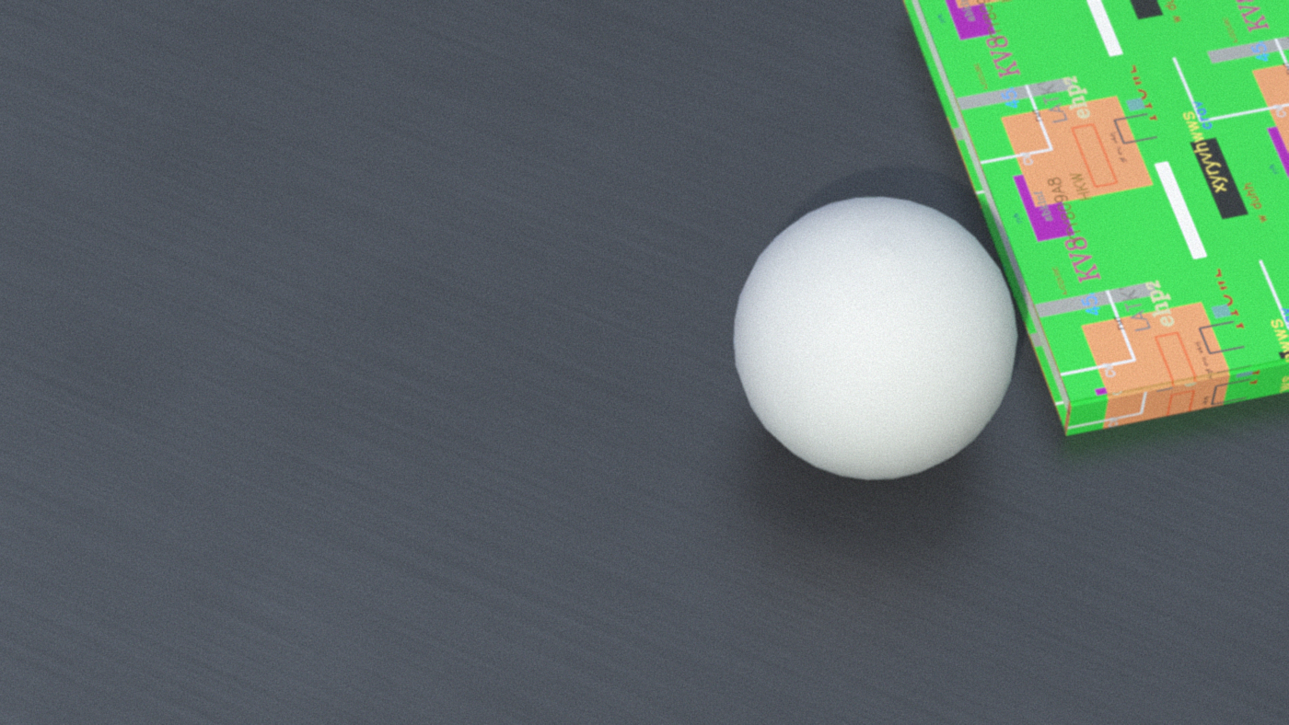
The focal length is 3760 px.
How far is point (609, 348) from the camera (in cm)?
92.6
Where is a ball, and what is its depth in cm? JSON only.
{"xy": [875, 338], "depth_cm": 85.4}
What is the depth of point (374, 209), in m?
0.951
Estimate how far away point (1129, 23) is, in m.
0.971
